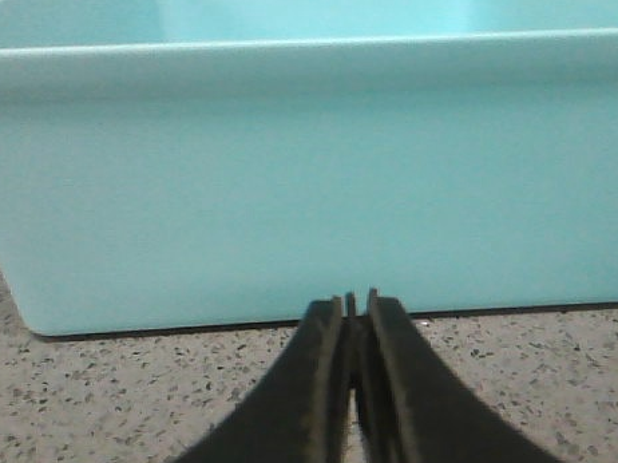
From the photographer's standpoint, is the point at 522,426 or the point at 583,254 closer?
the point at 522,426

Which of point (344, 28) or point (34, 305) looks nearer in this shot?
point (34, 305)

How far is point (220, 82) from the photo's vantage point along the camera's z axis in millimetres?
178

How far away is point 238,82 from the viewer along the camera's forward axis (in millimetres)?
179

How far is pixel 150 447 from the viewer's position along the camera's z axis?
0.19 meters

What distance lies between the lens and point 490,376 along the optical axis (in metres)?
0.21

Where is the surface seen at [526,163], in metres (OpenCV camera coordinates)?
(0.066, -0.020, 0.195)

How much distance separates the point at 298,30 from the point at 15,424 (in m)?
0.35

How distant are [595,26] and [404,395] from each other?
24.2 cm

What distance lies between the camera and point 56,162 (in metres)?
0.19

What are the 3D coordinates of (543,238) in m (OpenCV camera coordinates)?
(0.077, 0.002, 0.212)

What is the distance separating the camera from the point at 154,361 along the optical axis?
222 millimetres

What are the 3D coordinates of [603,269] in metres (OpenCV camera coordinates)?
(0.101, 0.013, 0.221)

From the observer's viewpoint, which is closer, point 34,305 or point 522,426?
point 522,426

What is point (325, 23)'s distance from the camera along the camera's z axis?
47.2 cm

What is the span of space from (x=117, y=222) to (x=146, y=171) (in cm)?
2.1

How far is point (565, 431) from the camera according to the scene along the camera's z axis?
187mm

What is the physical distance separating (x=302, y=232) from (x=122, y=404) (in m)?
0.07

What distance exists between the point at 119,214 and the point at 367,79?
0.09 metres

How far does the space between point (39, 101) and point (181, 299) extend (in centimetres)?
7.7

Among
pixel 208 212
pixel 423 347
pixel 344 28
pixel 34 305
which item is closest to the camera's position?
pixel 423 347

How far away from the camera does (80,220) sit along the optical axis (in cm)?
20.4

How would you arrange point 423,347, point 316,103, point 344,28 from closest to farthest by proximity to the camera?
1. point 423,347
2. point 316,103
3. point 344,28
